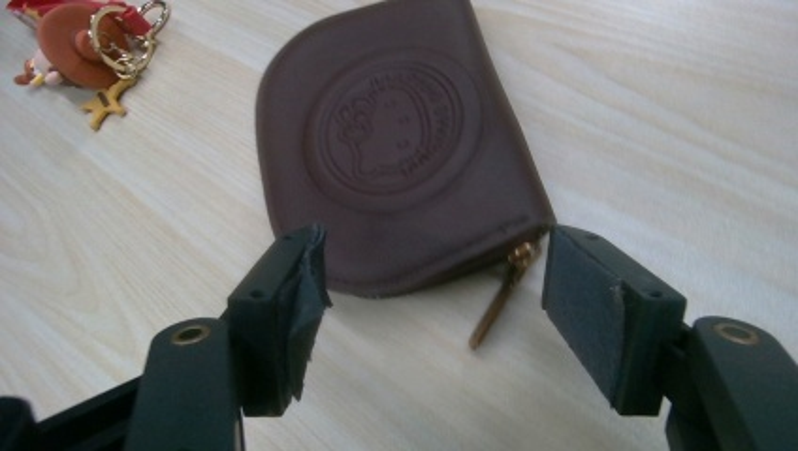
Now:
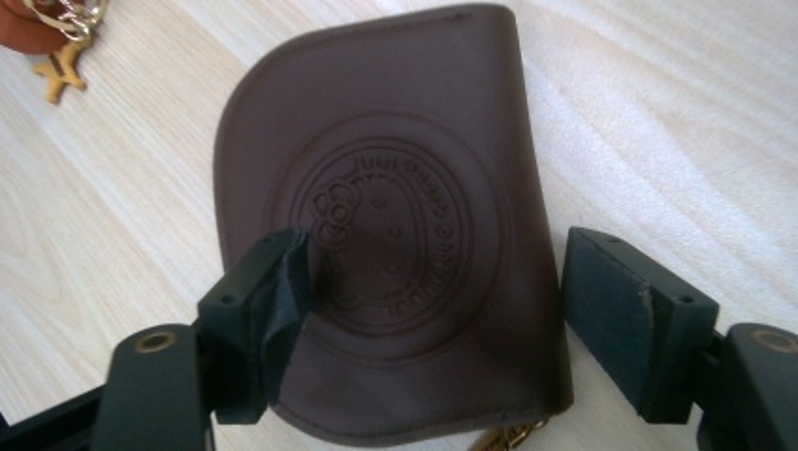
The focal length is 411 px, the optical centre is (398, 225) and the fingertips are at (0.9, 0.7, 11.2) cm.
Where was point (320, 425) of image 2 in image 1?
[352, 281]
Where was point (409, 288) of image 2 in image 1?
[418, 153]
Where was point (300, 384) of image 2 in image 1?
[337, 247]
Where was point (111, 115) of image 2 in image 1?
[147, 129]
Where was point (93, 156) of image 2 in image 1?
[126, 162]
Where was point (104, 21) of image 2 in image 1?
[148, 67]
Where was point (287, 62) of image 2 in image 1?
[313, 35]
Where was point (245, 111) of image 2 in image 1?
[281, 70]
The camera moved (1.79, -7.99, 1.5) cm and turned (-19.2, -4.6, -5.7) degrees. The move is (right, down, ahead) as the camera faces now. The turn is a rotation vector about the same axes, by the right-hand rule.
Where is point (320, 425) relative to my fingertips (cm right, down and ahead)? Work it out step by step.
Same point in image 1: (352, 281)
Lens distortion: small
Without the rotation = (352, 281) rotated by (19.2, 4.6, 5.7) degrees = (387, 139)
Shift in y = 139 - 425 = -286 px
Pixels from centre = 139 - 225 = -86 px
Depth = (focal length * move down - pixels from centre * move ahead) / shift = (411 * (-7.99) - (-86) * 1.5) / (-286) = (-3283.89 - (-129)) / (-286) = -3154.89 / (-286) = 11.0 cm
Right of the camera = (x - centre x) * depth / focal length = (320 - 398) * 11.0 / 411 = -2.1 cm
Down from the camera = (y - centre y) * depth / focal length = (425 - 225) * 11.0 / 411 = 5.4 cm
From the fingertips = (right, down, depth) - fingertips = (-2.1, 5.4, 11.0) - (0.9, 0.7, 11.2) = (-3.0, 4.7, -0.2) cm
Would closing now pinch that exact spot? no
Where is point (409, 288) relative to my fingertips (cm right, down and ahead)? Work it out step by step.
Same point in image 1: (418, 153)
Lens distortion: small
Without the rotation = (418, 153) rotated by (19.2, 4.6, 5.7) degrees = (472, -1)
Shift in y = -1 - 288 = -289 px
Pixels from centre = -1 - 225 = -226 px
Depth = (focal length * move down - pixels from centre * move ahead) / shift = (411 * (-7.99) - (-226) * 1.5) / (-289) = (-3283.89 - (-339)) / (-289) = -2944.89 / (-289) = 10.2 cm
Right of the camera = (x - centre x) * depth / focal length = (409 - 398) * 10.2 / 411 = 0.3 cm
Down from the camera = (y - centre y) * depth / focal length = (288 - 225) * 10.2 / 411 = 1.6 cm
From the fingertips = (right, down, depth) - fingertips = (0.3, 1.6, 10.2) - (0.9, 0.7, 11.2) = (-0.6, 0.9, -1.0) cm
Would closing now pinch that exact spot? yes
